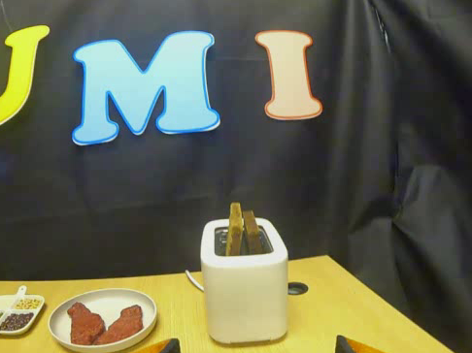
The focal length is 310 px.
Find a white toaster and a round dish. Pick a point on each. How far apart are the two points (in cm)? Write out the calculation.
White toaster: pixel (243, 279), depth ≈ 40.3 cm
Round dish: pixel (105, 302), depth ≈ 54.9 cm
Difference in the image plane ≈ 30.4 cm
Depth difference = 54.9 - 40.3 = 14.6 cm
Straight-line distance = √(difference in the image plane² + depth difference²) = √(30.4² + 14.6²) = 33.7 cm
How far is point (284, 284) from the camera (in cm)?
42.6
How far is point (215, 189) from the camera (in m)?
0.74
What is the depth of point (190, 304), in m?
0.57
